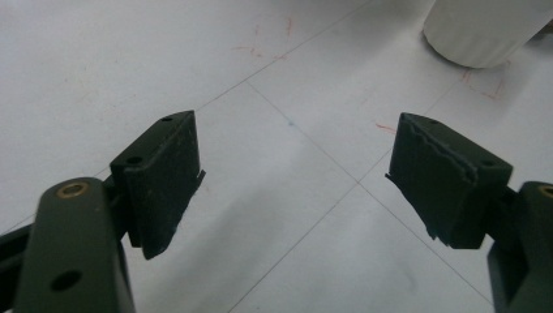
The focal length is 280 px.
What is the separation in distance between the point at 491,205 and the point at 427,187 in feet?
0.059

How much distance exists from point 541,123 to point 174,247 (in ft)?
0.754

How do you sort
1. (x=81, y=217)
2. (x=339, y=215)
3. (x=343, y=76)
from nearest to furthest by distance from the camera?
(x=81, y=217)
(x=339, y=215)
(x=343, y=76)

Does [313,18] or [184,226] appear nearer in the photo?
[184,226]

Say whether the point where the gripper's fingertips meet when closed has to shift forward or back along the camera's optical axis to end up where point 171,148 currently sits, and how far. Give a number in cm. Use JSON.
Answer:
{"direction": "back", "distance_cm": 2.3}

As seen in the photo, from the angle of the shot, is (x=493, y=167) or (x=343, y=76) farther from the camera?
(x=343, y=76)

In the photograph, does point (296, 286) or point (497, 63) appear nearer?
point (296, 286)

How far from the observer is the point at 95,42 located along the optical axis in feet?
0.609

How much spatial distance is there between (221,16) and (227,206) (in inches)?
5.68

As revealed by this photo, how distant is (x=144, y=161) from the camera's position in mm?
73

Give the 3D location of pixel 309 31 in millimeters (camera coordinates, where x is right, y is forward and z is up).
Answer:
(24, 204, 90)

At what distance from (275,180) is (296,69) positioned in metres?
0.081

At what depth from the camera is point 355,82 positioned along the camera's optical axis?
0.185 meters

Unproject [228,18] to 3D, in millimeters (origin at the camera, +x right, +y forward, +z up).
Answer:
(-35, 205, 100)

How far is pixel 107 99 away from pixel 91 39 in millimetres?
55

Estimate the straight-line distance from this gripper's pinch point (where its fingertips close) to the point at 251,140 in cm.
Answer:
5.5

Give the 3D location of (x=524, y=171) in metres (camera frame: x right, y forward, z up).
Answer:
(0.142, 0.161, -0.008)

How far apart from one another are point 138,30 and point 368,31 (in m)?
0.163

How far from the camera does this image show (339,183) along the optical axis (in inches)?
5.94

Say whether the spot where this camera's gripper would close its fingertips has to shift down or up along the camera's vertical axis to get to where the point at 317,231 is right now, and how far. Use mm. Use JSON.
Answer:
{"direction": "down", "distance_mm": 41}

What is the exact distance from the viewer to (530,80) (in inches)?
7.68

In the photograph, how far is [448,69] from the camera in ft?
0.646

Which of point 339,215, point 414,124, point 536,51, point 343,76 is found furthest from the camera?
point 536,51

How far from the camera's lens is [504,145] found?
6.64 inches

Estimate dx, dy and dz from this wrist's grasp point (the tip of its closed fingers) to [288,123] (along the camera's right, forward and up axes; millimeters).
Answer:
(2, 59, 15)

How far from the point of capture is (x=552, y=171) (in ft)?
0.533

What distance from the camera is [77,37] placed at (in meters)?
0.187
